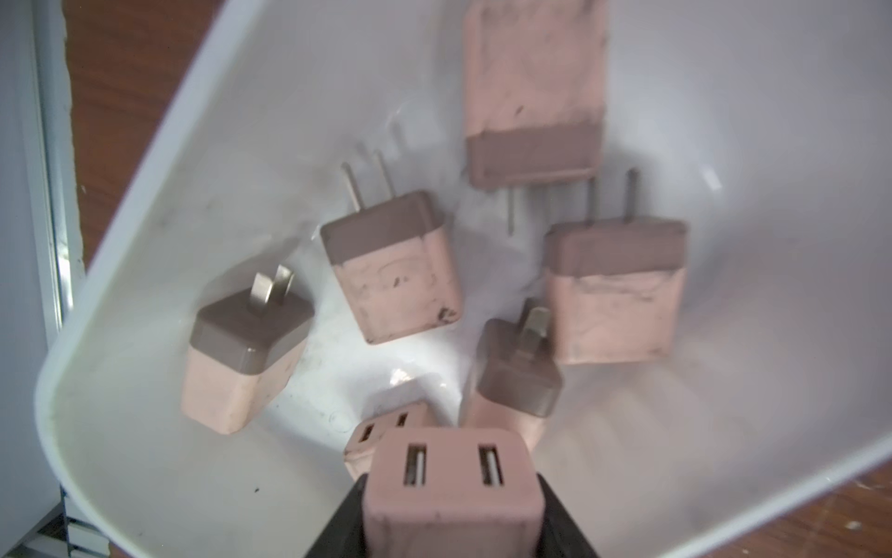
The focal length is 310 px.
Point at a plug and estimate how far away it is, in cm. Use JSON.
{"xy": [453, 498], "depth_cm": 6.8}
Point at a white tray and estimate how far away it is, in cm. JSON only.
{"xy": [685, 446], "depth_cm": 10.4}
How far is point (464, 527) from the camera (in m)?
0.066
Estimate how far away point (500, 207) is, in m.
0.124
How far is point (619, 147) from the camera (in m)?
0.114
